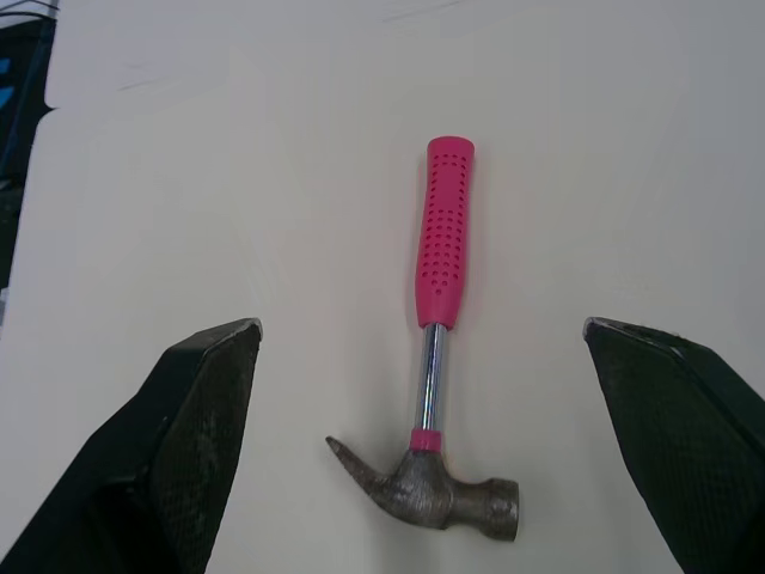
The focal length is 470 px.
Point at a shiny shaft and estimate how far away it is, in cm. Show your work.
Pixel: (434, 337)
Edge pixels: (427, 428), (435, 323)
Apparent span = √((435 - 427)² + (428 - 323)²) = 105 px
True span ≈ 4.4 cm
Distance from the camera = focal length · true span / apparent span = 470 · 4.4 / 105 = 19.7 cm
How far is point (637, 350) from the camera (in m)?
0.082
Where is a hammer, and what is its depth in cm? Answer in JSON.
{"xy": [421, 495], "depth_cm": 16.7}
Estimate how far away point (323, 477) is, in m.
0.186
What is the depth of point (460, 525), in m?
0.171
